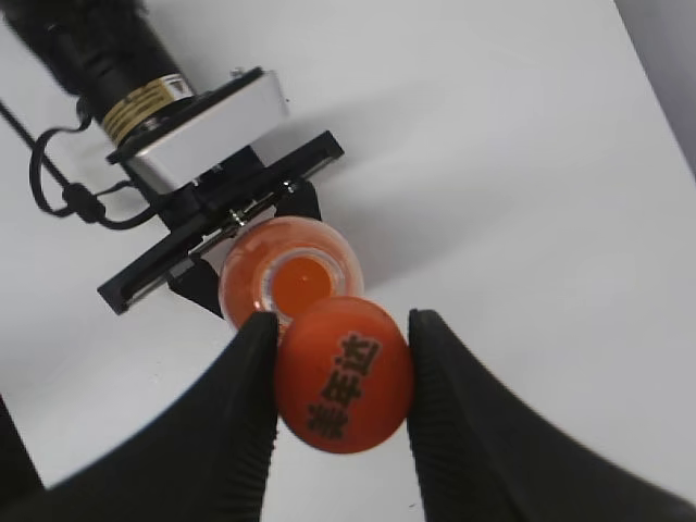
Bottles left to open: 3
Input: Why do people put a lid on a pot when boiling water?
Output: A lid traps heat so the water boils faster.
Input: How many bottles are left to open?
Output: 3 bottles
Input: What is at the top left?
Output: A black robot arm
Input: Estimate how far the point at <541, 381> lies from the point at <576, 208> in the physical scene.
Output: 0.140 m
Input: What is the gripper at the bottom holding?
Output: A bottle cap with Chinese characters
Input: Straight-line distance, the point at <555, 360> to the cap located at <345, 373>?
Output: 0.358 m
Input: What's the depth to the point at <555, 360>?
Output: 0.417 m
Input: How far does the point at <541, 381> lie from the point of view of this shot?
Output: 0.414 m
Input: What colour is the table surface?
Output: White
